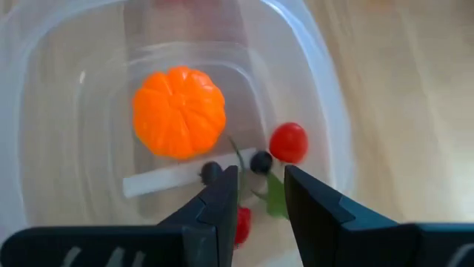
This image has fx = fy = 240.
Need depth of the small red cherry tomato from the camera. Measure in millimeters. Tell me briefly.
Roughly 154 mm from the viewpoint.

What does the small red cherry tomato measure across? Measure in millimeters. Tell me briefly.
It measures about 25 mm.

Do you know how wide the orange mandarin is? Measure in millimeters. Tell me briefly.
Somewhere near 50 mm.

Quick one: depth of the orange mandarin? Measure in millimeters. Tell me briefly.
It's roughly 127 mm from the lens.

